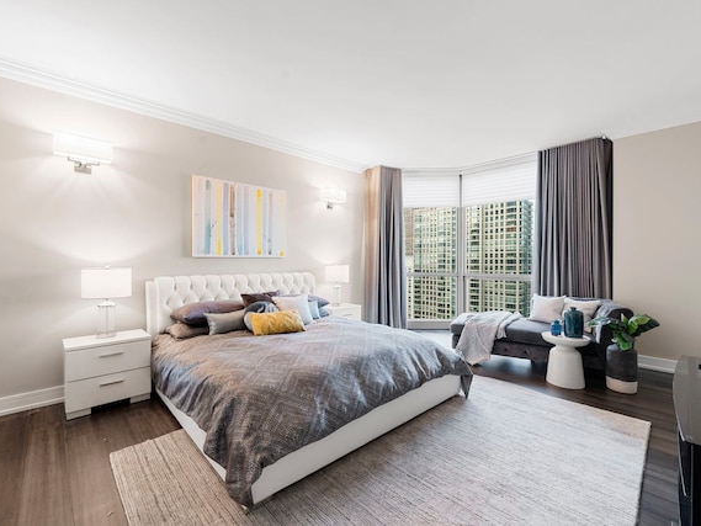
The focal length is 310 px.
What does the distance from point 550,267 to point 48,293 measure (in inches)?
222

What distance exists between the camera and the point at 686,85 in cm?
286

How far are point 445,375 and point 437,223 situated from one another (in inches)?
141

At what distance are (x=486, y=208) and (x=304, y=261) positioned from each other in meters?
3.23

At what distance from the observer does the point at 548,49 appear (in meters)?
2.35

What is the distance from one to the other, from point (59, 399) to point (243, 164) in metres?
2.97

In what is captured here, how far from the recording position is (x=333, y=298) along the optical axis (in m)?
4.73

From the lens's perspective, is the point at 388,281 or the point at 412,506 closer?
the point at 412,506

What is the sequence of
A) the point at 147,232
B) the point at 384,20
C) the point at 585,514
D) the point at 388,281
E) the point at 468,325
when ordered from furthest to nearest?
the point at 388,281 > the point at 468,325 > the point at 147,232 > the point at 384,20 > the point at 585,514

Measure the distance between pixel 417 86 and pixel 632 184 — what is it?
118 inches

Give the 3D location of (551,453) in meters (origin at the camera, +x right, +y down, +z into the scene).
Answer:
(1.32, 1.25, 2.06)

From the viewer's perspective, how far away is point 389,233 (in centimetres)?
534

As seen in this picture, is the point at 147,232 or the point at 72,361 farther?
the point at 147,232

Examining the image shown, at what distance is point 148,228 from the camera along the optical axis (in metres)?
3.18

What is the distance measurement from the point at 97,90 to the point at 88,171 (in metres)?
0.75

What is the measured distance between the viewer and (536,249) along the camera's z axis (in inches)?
178

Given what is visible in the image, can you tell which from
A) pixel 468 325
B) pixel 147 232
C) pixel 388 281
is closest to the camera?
pixel 147 232

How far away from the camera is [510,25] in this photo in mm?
2098

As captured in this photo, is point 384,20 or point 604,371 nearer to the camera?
point 384,20

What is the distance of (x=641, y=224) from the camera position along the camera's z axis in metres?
3.69

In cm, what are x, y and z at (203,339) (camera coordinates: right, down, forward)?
(-128, 67, 270)

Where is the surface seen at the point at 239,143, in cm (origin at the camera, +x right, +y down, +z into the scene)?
(-138, -148, 384)

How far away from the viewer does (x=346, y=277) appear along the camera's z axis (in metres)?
4.57
